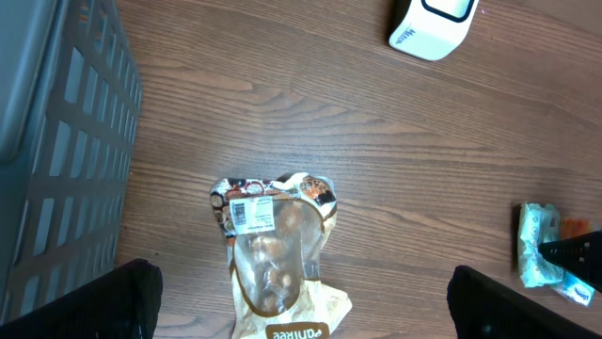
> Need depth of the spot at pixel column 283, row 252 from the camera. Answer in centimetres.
37.6cm
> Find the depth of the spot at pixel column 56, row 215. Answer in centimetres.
15.0cm
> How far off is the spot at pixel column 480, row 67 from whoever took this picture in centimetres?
47.5cm
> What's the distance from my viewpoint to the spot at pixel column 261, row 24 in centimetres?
39.1cm
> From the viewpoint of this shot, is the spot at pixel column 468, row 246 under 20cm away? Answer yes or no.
no
